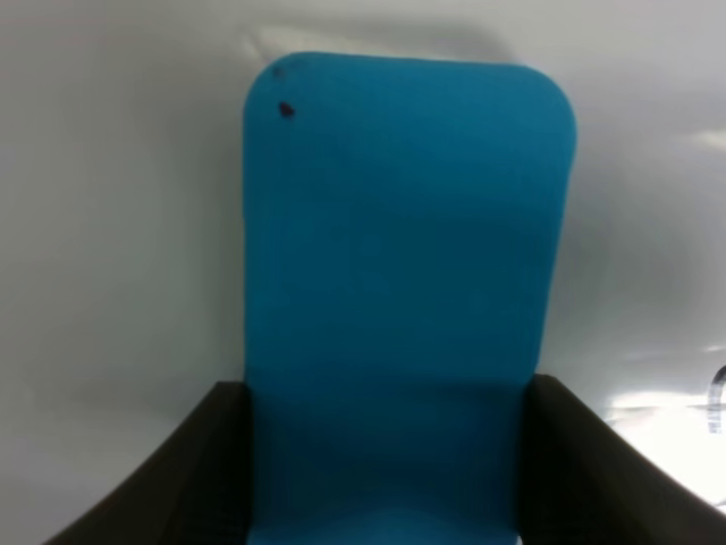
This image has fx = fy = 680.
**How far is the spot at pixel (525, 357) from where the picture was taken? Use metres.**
Close to 0.111 m.

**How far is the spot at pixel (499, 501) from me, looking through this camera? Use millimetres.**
It's 116 mm away.

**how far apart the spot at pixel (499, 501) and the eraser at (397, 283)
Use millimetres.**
They're about 42 mm apart.

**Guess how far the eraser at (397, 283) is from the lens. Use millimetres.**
Around 107 mm.

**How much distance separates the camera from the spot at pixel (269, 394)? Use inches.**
Roughly 4.4 in from the viewpoint.

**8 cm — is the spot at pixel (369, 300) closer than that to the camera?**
No.

